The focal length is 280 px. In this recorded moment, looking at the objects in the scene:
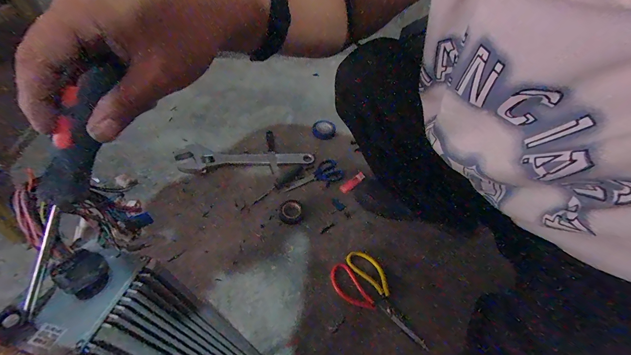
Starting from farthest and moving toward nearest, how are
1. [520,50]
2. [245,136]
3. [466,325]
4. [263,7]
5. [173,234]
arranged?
[245,136] → [173,234] → [466,325] → [263,7] → [520,50]

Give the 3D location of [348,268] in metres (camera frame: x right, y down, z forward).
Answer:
(0.068, 0.187, 0.567)

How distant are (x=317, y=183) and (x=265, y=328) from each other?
344 millimetres

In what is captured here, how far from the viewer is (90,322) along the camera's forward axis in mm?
202

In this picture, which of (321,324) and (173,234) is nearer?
(321,324)

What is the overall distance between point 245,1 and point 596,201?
0.30 m

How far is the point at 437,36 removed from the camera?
0.25 meters

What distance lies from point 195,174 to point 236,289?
0.978 ft

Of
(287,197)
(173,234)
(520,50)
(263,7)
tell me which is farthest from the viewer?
(287,197)

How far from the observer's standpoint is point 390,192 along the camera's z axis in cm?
66.2

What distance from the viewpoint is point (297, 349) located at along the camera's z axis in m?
0.48

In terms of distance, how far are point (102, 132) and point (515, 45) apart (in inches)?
10.61

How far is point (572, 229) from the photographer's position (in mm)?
178

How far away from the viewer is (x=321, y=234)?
61.6 centimetres

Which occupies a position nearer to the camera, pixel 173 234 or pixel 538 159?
pixel 538 159

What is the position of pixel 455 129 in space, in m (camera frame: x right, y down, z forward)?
(0.118, -0.041, 0.234)

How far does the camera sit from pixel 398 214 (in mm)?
619

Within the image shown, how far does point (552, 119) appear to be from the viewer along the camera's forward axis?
174 mm

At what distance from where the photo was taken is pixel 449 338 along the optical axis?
47.2cm

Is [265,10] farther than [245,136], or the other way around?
[245,136]

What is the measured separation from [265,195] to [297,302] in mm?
261

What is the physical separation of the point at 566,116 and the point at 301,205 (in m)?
0.54

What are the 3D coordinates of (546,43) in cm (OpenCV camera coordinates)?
(12.7, -7.3, 15.1)
